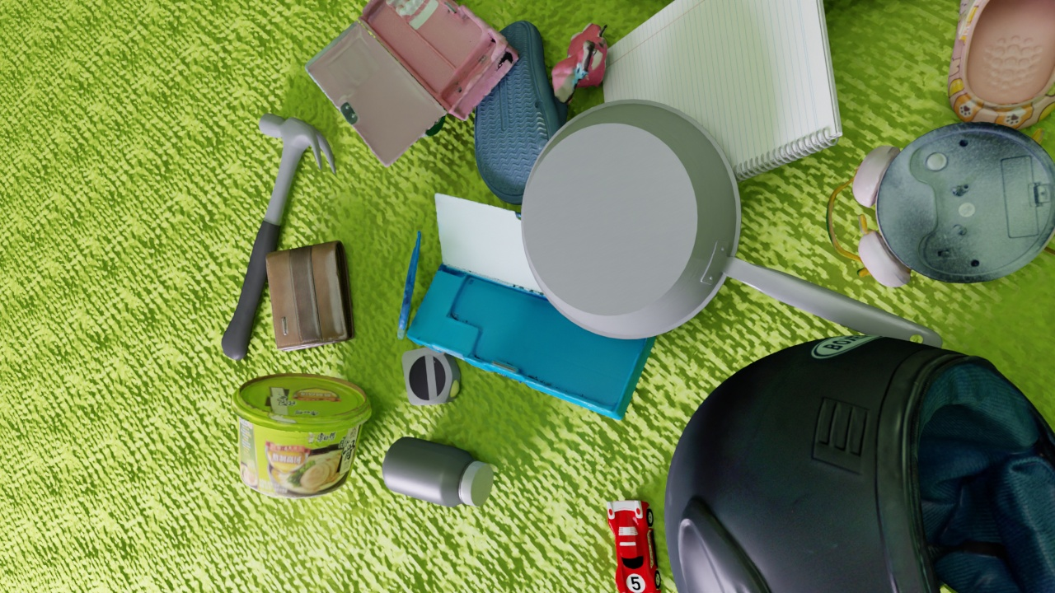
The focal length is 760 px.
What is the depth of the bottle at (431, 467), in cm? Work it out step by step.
Edges: (384, 457), (492, 488)
True span: about 11.4 cm
Apparent span = sqrt((492 - 384)^2 + (488 - 457)^2) = 112 px
Depth = focal length * true span / apparent span = 760 * 11.4 / 112 = 77.4 cm
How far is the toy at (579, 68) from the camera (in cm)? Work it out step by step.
Edges: (605, 26), (559, 101)
True span: about 8.6 cm
Apparent span = sqrt((605 - 559)^2 + (101 - 26)^2) = 88 px
Depth = focal length * true span / apparent span = 760 * 8.6 / 88 = 74.3 cm
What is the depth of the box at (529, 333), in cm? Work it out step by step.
Edges: (410, 256), (651, 348)
True span: about 25.2 cm
Apparent span = sqrt((651 - 410)^2 + (348 - 256)^2) = 258 px
Depth = focal length * true span / apparent span = 760 * 25.2 / 258 = 74.2 cm
